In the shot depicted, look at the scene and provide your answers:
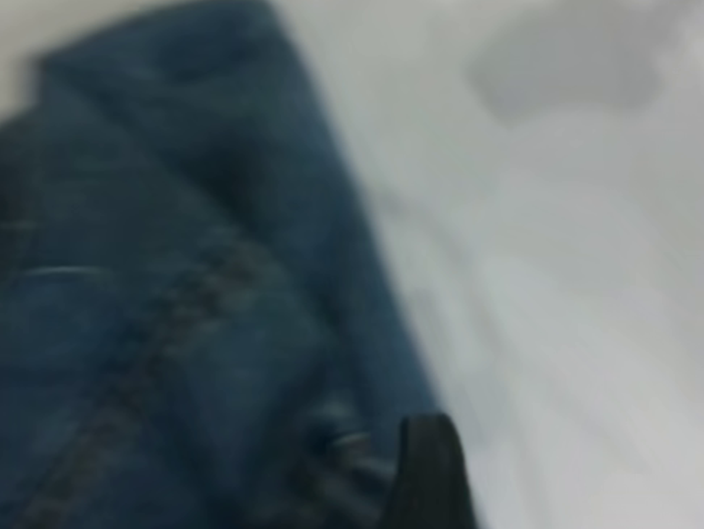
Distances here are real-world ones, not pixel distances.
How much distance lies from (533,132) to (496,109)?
0.015 metres

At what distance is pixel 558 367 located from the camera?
0.281m

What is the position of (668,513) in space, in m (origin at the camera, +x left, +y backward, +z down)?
(-0.100, -0.283, 0.079)

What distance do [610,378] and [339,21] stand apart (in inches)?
5.58

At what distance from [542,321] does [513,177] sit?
0.047 m

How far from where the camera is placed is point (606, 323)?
287 mm

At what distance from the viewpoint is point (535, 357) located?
0.280 meters

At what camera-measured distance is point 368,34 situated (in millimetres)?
280

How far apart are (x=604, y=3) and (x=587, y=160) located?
55 millimetres

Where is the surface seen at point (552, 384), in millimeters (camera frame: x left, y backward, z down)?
(-63, -280, 38)

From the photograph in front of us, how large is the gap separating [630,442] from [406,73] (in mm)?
137

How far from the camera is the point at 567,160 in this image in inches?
11.52

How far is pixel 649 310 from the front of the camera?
291 millimetres

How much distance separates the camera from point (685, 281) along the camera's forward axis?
0.296m

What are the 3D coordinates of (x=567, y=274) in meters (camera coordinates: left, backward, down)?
(-0.069, -0.287, 0.003)

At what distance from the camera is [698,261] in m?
0.298

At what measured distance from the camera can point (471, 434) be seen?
27.2 cm

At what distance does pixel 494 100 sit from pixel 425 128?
0.086ft
